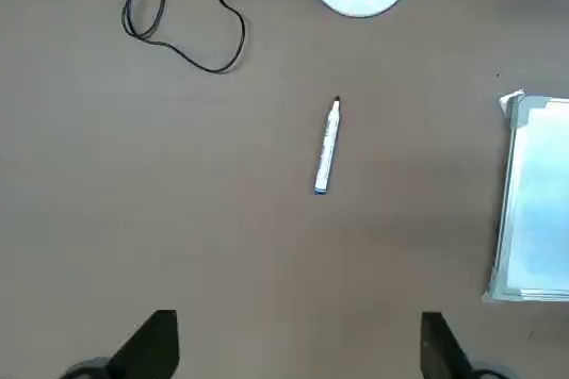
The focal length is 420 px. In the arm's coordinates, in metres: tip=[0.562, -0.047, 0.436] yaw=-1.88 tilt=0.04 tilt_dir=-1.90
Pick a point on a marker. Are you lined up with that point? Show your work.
Marker: pixel (335, 114)
Spot straight below the gripper: (312, 180)
Offset right in the picture ≈ 0.032 m
Offset up in the picture ≈ 0.092 m
Picture right, in the arm's axes = (cos(yaw), sin(yaw)) = (cos(-1.88), sin(-1.88)) = (-0.304, -0.953)
Picture up, in the arm's axes = (-sin(yaw), cos(yaw)) = (0.953, -0.304)
Move = offset right × picture right + offset up × picture up = 0.032 × (-0.304, -0.953) + 0.092 × (0.953, -0.304) = (0.078, -0.058) m
Target = tip + move = (0.562, -0.047) + (0.078, -0.058) = (0.640, -0.105) m
Length of the move = √(0.078² + (-0.058)²) = 0.097 m
Lined up (within 0.02 m)? 0.097 ≥ 0.02, so no
